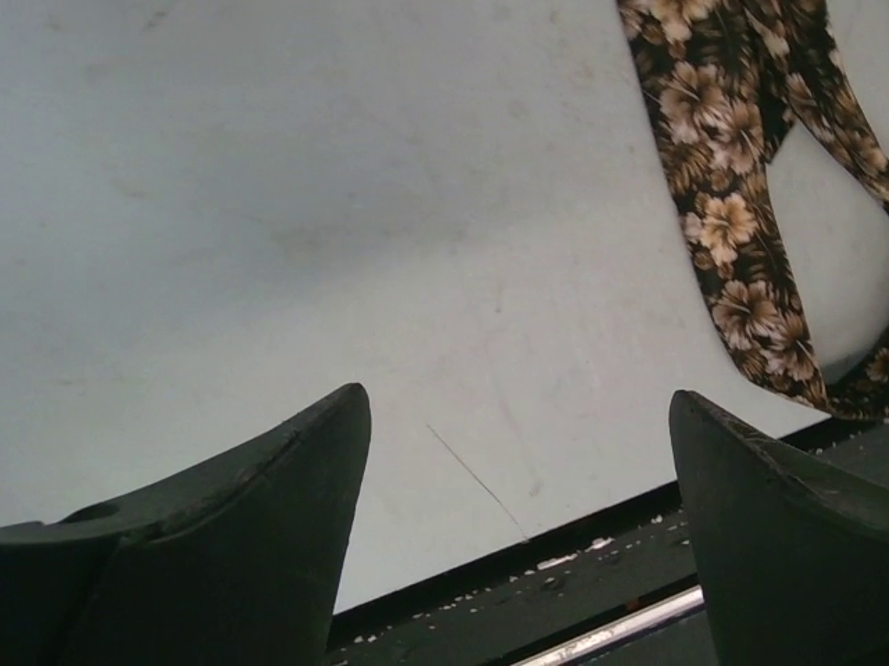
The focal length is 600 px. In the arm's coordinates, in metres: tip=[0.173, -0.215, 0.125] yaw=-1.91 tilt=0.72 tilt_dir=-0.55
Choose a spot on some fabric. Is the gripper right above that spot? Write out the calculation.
Fabric: at (738, 63)
Going straight down, the gripper lands at: (469, 327)
Gap right in the picture ≈ 0.112 m
Gap up in the picture ≈ 0.110 m
Picture right, in the arm's axes = (cos(yaw), sin(yaw)) = (cos(-1.91), sin(-1.91)) = (-0.333, -0.943)
Picture up, in the arm's axes = (-sin(yaw), cos(yaw)) = (0.943, -0.333)
Move = gap right * picture right + gap up * picture up = 0.112 * (-0.333, -0.943) + 0.110 * (0.943, -0.333) = (0.066, -0.142) m
Goal = tip + move = (0.173, -0.215) + (0.066, -0.142) = (0.239, -0.357) m
Distance to move = sqrt(0.066^2 + (-0.142)^2) = 0.157 m
Lined up (within 0.02 m)? 0.157 >= 0.02, so no
